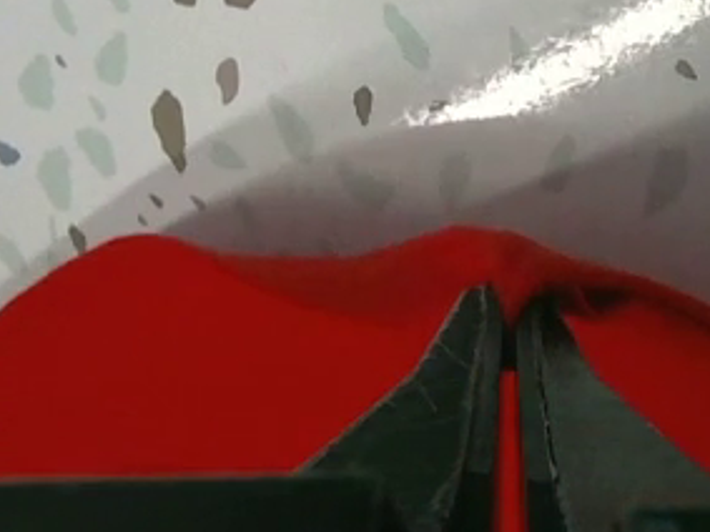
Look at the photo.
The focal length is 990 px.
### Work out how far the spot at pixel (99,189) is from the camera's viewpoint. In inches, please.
13.3 inches

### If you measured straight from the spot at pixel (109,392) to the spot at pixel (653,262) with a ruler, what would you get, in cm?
17.4 centimetres

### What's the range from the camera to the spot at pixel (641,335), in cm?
20.2 centimetres

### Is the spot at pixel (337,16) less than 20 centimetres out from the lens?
no

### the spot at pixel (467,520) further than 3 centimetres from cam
yes

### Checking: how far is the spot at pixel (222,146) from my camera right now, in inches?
11.5 inches

